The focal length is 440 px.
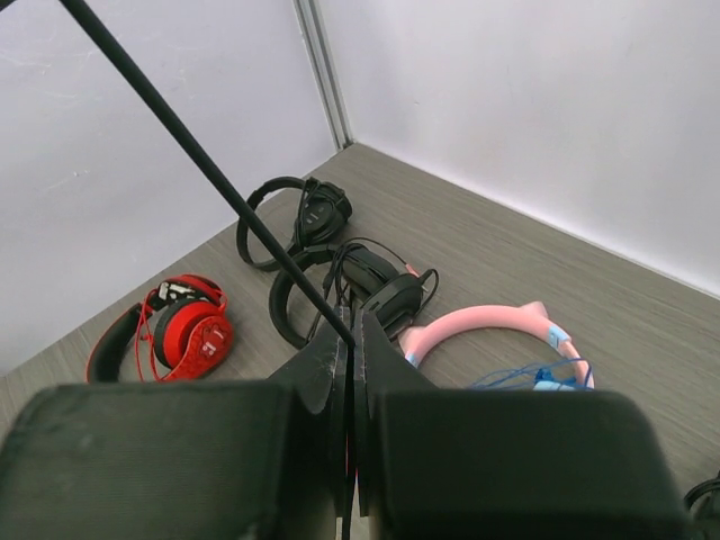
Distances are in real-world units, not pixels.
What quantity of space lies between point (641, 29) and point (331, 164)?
20.55 inches

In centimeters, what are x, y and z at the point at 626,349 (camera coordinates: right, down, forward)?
(27.4, 8.3, 45.3)

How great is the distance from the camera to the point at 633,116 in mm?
440

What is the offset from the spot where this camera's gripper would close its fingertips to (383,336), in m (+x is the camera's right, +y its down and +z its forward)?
(0.008, 0.000, -0.033)

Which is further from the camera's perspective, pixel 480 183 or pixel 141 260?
pixel 141 260

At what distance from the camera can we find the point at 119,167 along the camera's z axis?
65.0 cm

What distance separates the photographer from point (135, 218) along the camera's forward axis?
0.700m

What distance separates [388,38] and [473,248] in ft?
1.079

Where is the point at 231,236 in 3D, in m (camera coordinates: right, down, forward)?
(-0.216, -0.054, 0.729)

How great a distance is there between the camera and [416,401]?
0.034m

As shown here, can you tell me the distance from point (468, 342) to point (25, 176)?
61.3 centimetres

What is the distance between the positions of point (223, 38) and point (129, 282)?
0.422 meters

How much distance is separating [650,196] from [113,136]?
0.698 m

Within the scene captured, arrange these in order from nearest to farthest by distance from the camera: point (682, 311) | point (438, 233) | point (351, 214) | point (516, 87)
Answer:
point (682, 311) → point (516, 87) → point (438, 233) → point (351, 214)

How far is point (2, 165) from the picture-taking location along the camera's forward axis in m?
0.562

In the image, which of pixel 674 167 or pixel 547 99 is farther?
pixel 547 99

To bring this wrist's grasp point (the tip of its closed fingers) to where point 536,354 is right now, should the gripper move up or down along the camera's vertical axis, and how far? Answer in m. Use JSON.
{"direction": "down", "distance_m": 0.073}

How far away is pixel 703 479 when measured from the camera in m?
0.362

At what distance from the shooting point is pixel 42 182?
597mm

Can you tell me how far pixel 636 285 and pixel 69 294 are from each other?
31.39 inches

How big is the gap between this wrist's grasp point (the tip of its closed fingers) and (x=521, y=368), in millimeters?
366

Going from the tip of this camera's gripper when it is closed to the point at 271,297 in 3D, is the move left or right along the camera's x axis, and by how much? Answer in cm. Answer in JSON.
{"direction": "left", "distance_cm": 11.0}

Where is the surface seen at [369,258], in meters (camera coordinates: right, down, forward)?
(0.009, -0.013, 0.526)

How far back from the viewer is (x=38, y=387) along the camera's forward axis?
591mm

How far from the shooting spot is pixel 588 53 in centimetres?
43.6

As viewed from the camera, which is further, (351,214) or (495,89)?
(351,214)

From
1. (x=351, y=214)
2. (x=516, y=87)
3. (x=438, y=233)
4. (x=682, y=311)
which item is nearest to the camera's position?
(x=682, y=311)
